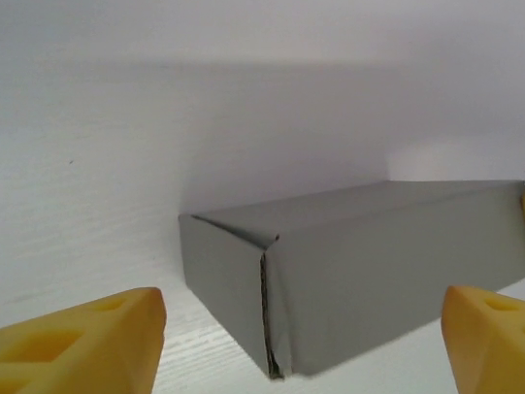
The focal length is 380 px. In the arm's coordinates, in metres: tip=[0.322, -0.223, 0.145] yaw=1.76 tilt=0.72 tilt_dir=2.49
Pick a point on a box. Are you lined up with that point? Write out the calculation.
Box: at (314, 279)
Where the gripper would land if lowered straight down: (261, 287)
Gap right in the image ≈ 0.015 m
Gap up in the image ≈ 0.001 m
Image right, in the arm's axes = (cos(yaw), sin(yaw)) = (cos(1.76), sin(1.76)) = (-0.188, 0.982)
Image up, in the arm's axes = (-sin(yaw), cos(yaw)) = (-0.982, -0.188)
Move = gap right * image right + gap up * image up = 0.015 * (-0.188, 0.982) + 0.001 * (-0.982, -0.188) = (-0.004, 0.015) m
Goal = tip + move = (0.322, -0.223) + (-0.004, 0.015) = (0.318, -0.208) m
Distance to move = sqrt((-0.004)^2 + 0.015^2) = 0.016 m
Lined up (within 0.02 m)? 0.016 < 0.02, so yes
